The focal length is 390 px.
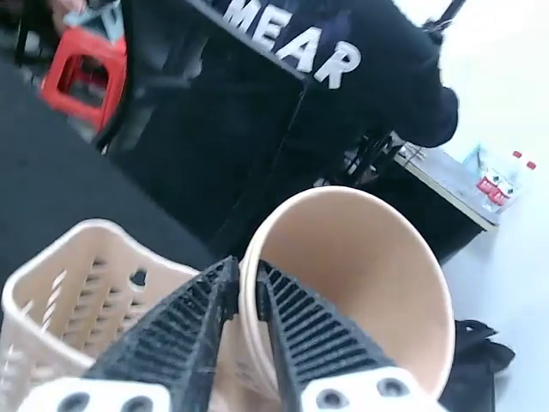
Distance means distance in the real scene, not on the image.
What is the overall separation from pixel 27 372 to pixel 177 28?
0.53m

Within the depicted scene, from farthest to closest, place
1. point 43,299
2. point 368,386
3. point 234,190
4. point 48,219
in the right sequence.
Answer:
point 234,190
point 48,219
point 43,299
point 368,386

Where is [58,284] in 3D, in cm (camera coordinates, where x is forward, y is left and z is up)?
(21.8, 11.8, -4.7)

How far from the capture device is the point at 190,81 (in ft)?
2.04

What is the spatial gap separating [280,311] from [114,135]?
2.350 ft

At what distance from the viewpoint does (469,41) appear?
1443 mm

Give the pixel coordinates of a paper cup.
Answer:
(359,274)

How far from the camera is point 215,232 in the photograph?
0.72 m

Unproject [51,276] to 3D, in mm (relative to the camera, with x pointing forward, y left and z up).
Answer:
(209, 117, -40)

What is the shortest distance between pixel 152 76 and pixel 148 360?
63.4 centimetres

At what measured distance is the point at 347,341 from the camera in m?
0.09

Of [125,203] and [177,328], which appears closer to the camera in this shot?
[177,328]

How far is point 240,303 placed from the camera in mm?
124

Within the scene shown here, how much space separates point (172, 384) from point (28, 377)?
0.501 ft

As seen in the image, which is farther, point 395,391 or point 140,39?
point 140,39

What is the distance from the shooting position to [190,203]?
0.71 m

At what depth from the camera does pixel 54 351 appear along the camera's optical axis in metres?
0.17

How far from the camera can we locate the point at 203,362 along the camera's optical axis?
9.3 centimetres
